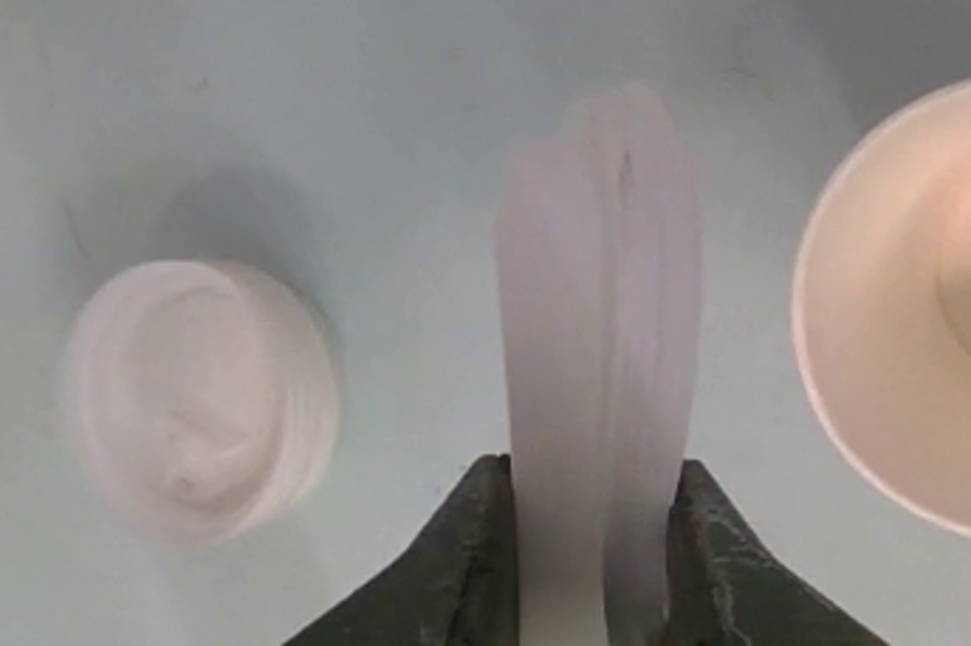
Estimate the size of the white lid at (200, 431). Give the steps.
Actual size ≈ 8.9 cm
Edges: (200, 263), (200, 540)
Size in the image = 540 − 263 = 277 px
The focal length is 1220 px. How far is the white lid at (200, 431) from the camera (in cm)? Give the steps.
Distance = focal length × actual size ÷ size in the image = 1220 × 8.9 ÷ 277 = 39.2 cm
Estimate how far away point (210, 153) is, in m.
0.421
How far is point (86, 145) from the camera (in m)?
0.446
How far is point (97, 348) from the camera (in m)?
0.405
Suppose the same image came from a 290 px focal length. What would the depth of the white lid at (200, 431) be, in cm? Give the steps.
Distance = focal length × actual size ÷ size in the image = 290 × 8.9 ÷ 277 = 9.3 cm
